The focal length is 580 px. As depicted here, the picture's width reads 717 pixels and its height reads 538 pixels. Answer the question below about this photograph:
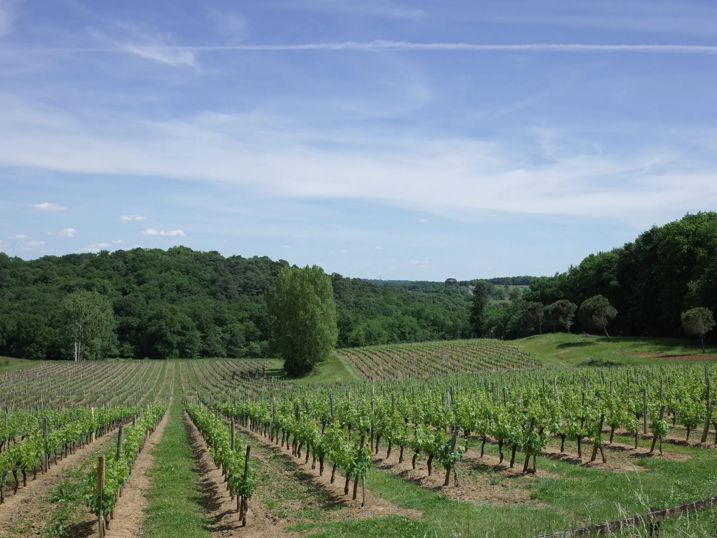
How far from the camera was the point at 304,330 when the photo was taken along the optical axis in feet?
219

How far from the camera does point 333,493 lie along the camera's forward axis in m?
14.0

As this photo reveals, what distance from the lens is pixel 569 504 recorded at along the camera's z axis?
11300 mm

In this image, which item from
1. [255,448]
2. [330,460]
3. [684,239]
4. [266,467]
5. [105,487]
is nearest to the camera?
[105,487]

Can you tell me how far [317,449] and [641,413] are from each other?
494 inches

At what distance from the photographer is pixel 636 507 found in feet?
31.3

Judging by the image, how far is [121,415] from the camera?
107 feet

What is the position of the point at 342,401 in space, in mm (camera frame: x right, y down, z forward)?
(-788, 6660, 28469)

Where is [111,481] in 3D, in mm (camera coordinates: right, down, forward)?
(-5054, 4391, 11961)

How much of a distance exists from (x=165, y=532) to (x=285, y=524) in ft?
7.97

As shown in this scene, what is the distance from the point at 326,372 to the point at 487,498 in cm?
5374

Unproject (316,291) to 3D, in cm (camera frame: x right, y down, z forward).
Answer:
(-489, 283, 6939)

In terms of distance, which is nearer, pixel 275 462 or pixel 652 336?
pixel 275 462

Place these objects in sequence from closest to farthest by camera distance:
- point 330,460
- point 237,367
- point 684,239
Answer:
point 330,460 < point 684,239 < point 237,367

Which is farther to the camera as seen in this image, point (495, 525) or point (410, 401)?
point (410, 401)

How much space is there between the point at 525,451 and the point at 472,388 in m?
16.5

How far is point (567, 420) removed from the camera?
1758 centimetres

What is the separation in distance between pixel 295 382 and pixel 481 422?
45.4m

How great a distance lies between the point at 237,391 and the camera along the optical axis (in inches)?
2141

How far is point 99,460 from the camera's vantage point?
10.6 m

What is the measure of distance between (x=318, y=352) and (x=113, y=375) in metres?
26.3

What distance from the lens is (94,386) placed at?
61.0m

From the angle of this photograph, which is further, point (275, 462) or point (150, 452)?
point (150, 452)
